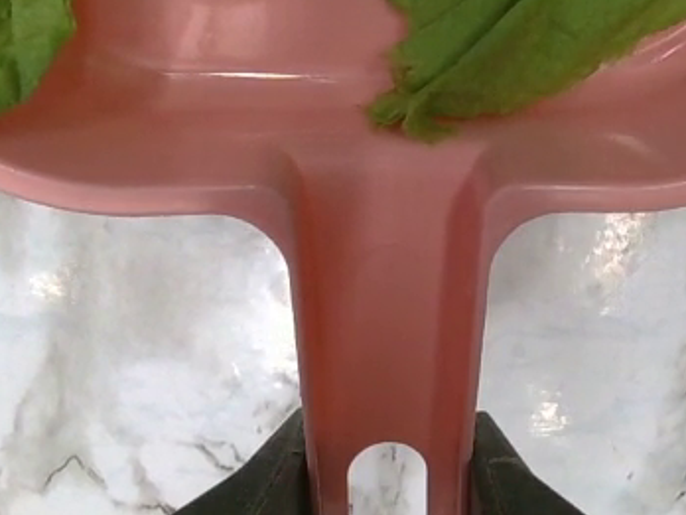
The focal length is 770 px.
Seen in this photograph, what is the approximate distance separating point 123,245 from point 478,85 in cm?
11.3

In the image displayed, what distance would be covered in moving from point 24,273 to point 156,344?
0.116 feet

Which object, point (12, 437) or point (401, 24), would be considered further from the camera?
point (12, 437)

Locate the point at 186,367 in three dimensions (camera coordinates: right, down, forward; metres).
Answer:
(-0.040, 0.029, 0.201)

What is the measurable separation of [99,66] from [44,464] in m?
0.135

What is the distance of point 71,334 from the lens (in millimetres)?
202

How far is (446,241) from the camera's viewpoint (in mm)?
104

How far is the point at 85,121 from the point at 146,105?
0.035 feet

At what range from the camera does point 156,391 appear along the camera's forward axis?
0.204 m

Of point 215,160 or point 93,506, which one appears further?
point 93,506

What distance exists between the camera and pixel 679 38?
118mm

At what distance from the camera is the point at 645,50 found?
0.119m

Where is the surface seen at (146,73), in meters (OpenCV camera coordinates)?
(-0.029, -0.028, 0.125)

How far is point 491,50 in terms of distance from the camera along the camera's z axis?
10.3 cm

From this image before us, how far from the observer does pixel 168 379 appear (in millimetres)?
203

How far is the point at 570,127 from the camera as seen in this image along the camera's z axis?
0.114 meters

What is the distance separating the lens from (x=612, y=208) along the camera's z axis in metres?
0.099

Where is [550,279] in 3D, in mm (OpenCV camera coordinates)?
(50, 5, 181)

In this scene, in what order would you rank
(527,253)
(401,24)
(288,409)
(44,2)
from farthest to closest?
1. (288,409)
2. (527,253)
3. (401,24)
4. (44,2)

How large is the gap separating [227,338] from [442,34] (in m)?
0.110

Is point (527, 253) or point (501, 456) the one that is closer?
point (501, 456)

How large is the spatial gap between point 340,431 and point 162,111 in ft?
0.178

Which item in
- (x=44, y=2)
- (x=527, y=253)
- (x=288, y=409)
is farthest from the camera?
(x=288, y=409)
